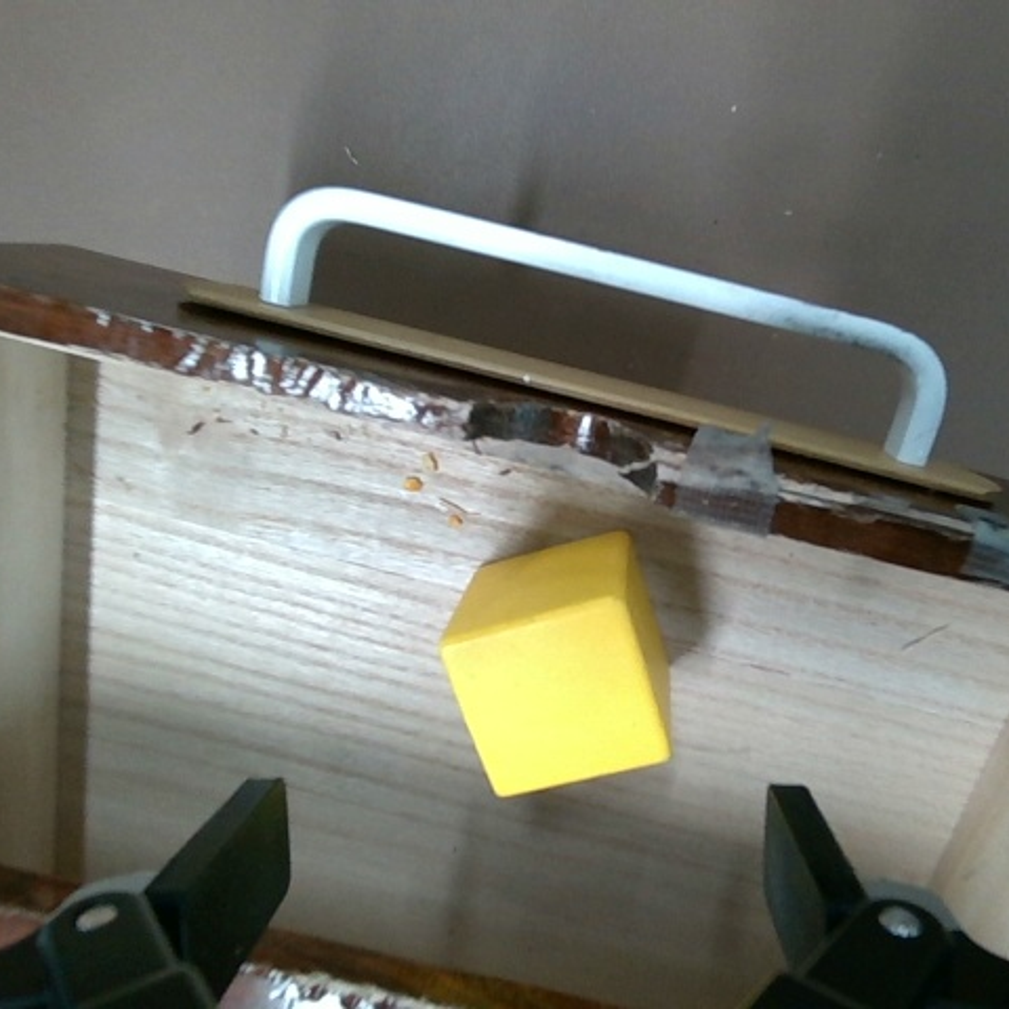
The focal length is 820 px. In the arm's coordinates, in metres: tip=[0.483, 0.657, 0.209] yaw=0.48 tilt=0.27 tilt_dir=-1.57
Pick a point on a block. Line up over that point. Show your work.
Block: at (551, 642)
Going straight down, the gripper lands at: (564, 686)
Offset right in the image ≈ -0.003 m
Offset up in the image ≈ 0.012 m
Image right, in the arm's axes = (cos(yaw), sin(yaw)) = (cos(0.48), sin(0.48)) = (0.887, 0.462)
Image up, in the arm's axes = (-sin(yaw), cos(yaw)) = (-0.462, 0.887)
Move = offset right * image right + offset up * image up = -0.003 * (0.887, 0.462) + 0.012 * (-0.462, 0.887) = (-0.008, 0.009) m
Goal = tip + move = (0.483, 0.657) + (-0.008, 0.009) = (0.475, 0.666) m
Distance to move = sqrt((-0.008)^2 + 0.009^2) = 0.012 m
Already lined up (within 0.02 m)? 0.012 < 0.02, so yes
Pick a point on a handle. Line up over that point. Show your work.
Handle: at (314, 211)
Going straight down, the gripper lands at: (564, 686)
Offset right in the image ≈ -0.060 m
Offset up in the image ≈ 0.112 m
Image right, in the arm's axes = (cos(yaw), sin(yaw)) = (cos(0.48), sin(0.48)) = (0.887, 0.462)
Image up, in the arm's axes = (-sin(yaw), cos(yaw)) = (-0.462, 0.887)
Move = offset right * image right + offset up * image up = -0.060 * (0.887, 0.462) + 0.112 * (-0.462, 0.887) = (-0.105, 0.072) m
Goal = tip + move = (0.483, 0.657) + (-0.105, 0.072) = (0.378, 0.729) m
Distance to move = sqrt((-0.105)^2 + 0.072^2) = 0.127 m
Already lined up (within 0.02 m)? 0.127 >= 0.02, so no
